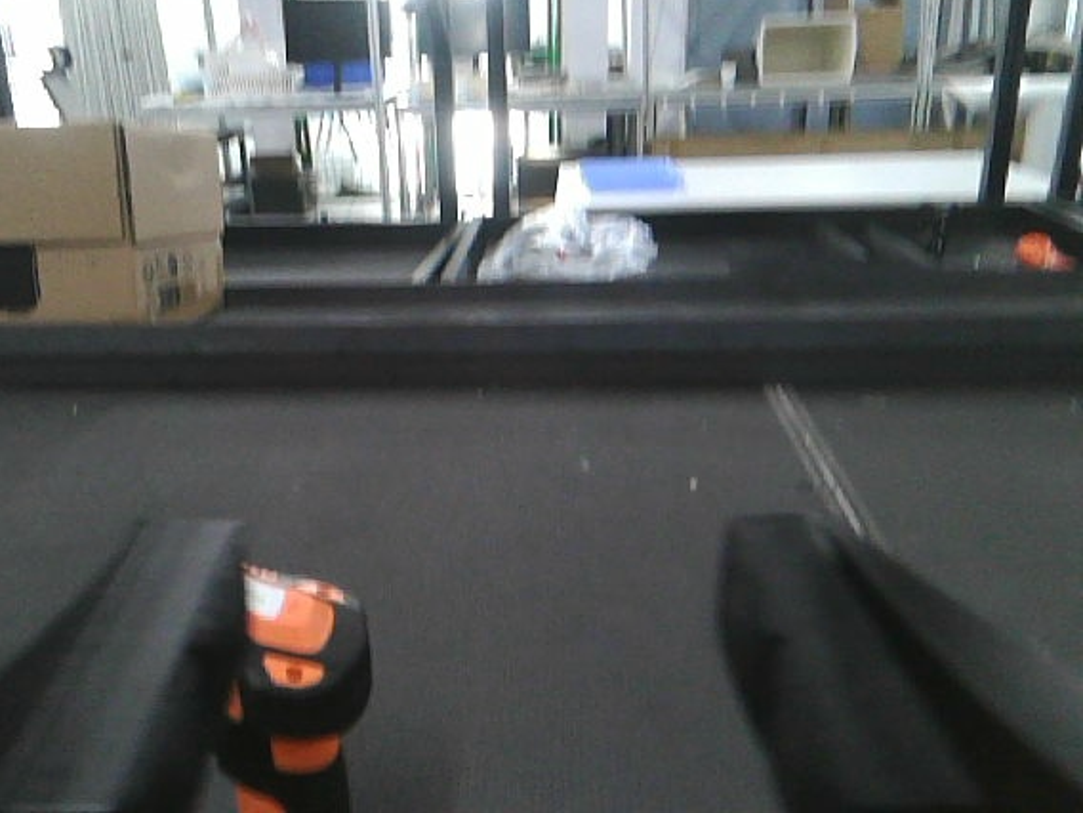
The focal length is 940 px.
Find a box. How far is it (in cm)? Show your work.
Pixel: (94, 184)
Opposite edges: (42, 130), (42, 243)
Apparent size = 243 - 130 = 113 px
Actual size ≈ 12.1 cm
Depth = focal length · actual size / apparent size = 940 · 12.1 / 113 = 100.7 cm
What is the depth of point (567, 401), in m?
0.96
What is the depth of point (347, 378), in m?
1.02
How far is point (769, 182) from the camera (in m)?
2.31
